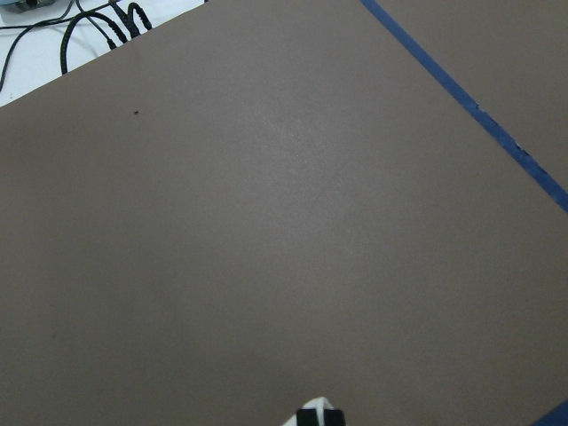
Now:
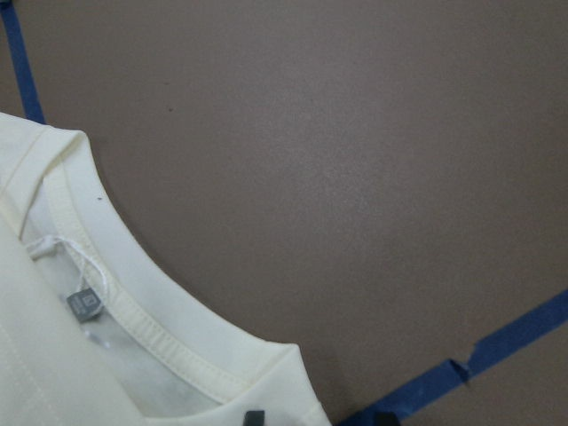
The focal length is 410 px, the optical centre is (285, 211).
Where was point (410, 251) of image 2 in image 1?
out of view
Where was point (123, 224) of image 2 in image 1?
out of view
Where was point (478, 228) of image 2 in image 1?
out of view
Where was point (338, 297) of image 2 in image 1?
out of view
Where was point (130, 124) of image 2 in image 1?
[20, 350]
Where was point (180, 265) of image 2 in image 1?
out of view
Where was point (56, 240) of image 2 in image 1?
out of view
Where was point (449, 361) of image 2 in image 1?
out of view
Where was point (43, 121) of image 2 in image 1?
out of view
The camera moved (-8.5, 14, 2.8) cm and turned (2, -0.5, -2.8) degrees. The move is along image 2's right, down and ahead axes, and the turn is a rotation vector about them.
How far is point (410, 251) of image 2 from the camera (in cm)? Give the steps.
In image 1: out of view, so can't triangulate
Depth ~ 18.2 cm
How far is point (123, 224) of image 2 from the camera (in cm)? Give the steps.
In image 1: out of view, so can't triangulate
Depth ~ 20.4 cm
